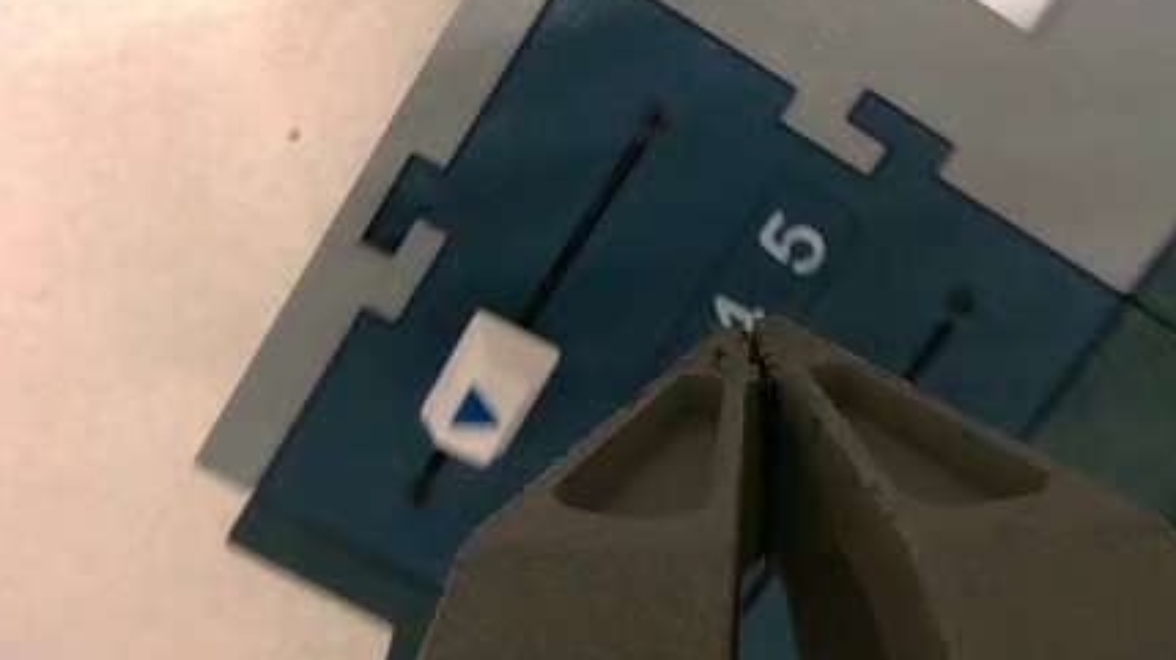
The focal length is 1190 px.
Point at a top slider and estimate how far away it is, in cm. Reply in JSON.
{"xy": [486, 392], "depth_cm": 16.9}
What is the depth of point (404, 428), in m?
0.183
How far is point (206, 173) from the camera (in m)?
0.262
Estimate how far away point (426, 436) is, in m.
0.184
